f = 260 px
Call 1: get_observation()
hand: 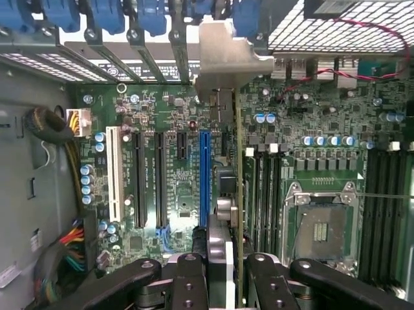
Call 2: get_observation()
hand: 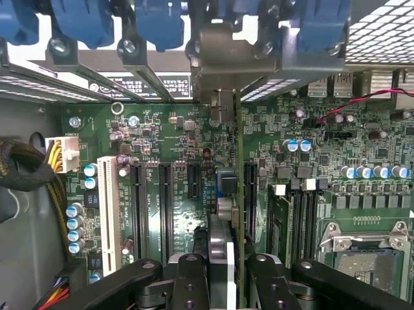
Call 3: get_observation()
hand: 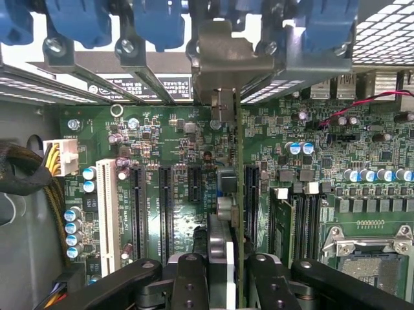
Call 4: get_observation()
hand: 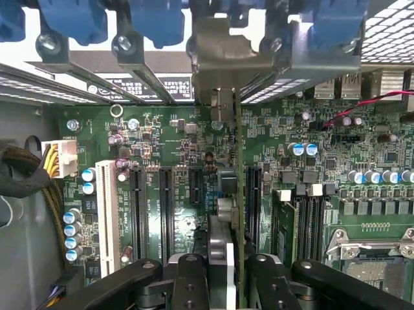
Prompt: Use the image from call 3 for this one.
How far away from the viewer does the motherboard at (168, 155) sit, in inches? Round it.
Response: around 7 inches

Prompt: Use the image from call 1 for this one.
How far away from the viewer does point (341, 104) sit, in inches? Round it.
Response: around 9 inches

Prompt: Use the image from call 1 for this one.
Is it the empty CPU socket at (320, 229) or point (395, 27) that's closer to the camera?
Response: point (395, 27)

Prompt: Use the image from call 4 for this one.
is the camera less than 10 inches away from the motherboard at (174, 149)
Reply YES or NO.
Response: YES

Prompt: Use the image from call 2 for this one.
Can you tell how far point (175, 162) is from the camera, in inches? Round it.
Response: around 7 inches

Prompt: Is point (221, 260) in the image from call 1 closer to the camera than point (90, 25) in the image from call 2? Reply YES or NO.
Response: NO

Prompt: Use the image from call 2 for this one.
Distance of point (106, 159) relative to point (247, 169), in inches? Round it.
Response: around 4 inches

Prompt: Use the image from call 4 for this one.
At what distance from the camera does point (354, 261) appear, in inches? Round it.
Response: around 8 inches

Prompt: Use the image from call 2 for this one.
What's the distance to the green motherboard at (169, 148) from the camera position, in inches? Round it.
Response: around 7 inches

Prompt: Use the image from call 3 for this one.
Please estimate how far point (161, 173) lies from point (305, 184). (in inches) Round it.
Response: around 4 inches

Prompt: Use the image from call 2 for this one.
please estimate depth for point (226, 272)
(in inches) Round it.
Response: around 4 inches

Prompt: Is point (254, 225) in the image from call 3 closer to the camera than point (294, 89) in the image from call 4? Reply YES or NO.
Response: NO

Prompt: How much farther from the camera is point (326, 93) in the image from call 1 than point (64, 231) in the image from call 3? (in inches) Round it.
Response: 2 inches

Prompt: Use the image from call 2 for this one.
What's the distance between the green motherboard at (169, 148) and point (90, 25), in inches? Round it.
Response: around 5 inches

